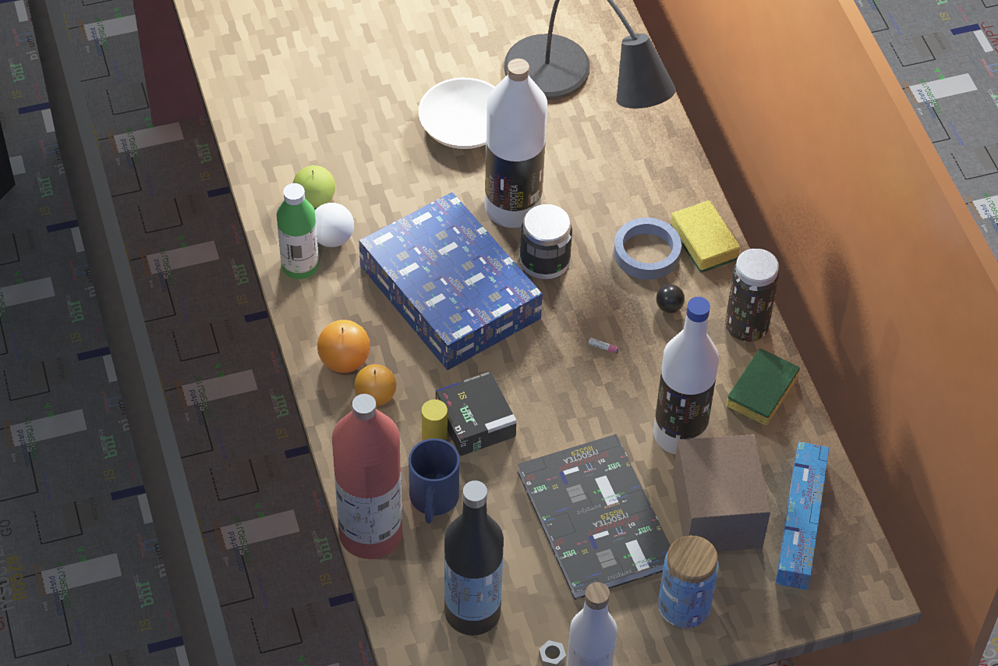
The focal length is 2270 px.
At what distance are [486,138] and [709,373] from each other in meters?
0.531

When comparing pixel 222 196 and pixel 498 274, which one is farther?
pixel 222 196

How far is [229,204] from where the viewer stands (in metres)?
4.684

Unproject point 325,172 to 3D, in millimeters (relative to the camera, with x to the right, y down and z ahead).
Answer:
(-263, -243, 3442)

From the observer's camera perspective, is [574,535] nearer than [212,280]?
Yes

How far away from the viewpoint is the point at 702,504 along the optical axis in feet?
10.032

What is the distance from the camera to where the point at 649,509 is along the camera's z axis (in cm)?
313.6

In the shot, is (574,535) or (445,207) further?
(445,207)

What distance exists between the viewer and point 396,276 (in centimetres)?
331.8

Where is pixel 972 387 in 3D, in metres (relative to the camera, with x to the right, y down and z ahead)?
(0.622, 0.072, 2.982)

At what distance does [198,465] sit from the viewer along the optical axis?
14.119ft

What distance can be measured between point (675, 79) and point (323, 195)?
81.5 cm

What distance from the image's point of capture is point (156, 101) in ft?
15.590

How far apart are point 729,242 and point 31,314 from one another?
1.687 m

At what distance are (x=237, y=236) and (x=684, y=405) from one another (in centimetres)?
173.6

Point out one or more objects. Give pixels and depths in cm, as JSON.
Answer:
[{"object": "jar", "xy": [546, 242], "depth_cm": 332.5}, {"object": "ball", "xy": [333, 224], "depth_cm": 337.7}]

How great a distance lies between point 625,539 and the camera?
3.107 m

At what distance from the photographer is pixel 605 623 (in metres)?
2.856
